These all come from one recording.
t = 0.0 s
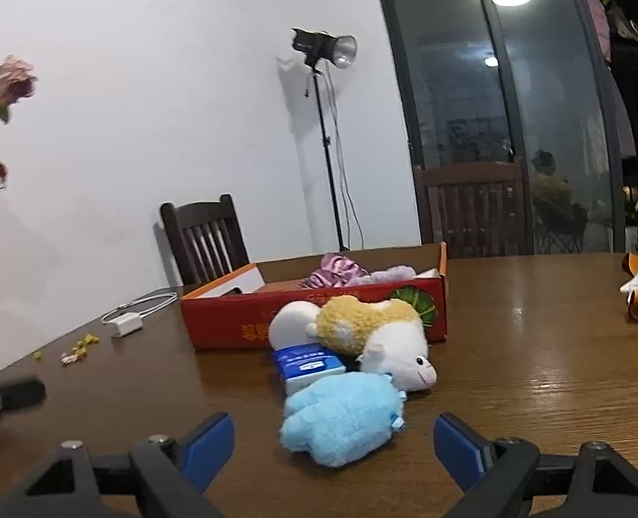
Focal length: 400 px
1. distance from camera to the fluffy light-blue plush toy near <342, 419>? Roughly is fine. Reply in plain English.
24 cm or so.
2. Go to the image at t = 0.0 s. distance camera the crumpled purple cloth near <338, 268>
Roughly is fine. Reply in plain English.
About 60 cm.
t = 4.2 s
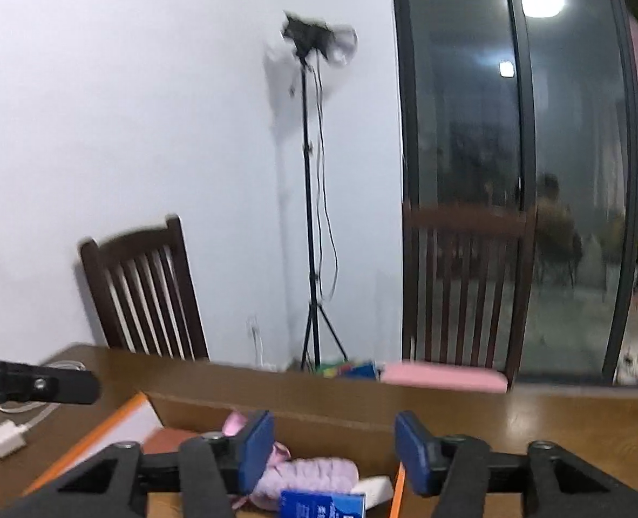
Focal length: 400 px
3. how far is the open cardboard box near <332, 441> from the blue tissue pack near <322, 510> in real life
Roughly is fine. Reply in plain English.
It comes to 10 cm.
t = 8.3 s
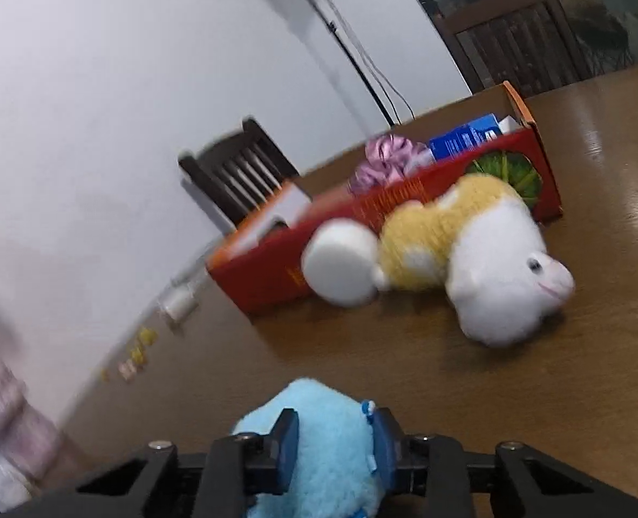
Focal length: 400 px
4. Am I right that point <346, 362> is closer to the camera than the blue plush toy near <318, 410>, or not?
nope
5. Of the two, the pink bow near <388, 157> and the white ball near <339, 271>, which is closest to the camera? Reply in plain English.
The white ball, I think.
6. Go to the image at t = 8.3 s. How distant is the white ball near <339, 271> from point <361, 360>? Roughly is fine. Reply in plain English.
I'd say 7 cm.
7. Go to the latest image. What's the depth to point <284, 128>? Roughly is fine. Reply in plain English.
I'd estimate 148 cm.
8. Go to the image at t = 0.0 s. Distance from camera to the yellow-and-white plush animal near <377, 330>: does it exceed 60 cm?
nope
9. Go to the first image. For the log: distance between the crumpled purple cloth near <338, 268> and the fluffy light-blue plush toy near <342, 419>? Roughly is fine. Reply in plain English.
It comes to 37 cm.
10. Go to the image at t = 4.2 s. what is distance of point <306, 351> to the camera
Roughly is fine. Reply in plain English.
I'd estimate 196 cm.
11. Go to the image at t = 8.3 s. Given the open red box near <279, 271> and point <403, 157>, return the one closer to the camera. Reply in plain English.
The open red box near <279, 271> is closest.
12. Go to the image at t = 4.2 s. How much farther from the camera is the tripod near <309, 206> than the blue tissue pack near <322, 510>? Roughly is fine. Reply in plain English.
My estimate is 143 cm.
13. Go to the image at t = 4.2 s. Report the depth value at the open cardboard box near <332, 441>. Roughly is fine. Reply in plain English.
Roughly 38 cm.
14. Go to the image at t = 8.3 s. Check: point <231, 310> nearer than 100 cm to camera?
yep
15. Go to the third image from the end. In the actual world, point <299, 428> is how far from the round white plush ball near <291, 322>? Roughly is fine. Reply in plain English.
Best guess: 17 cm.
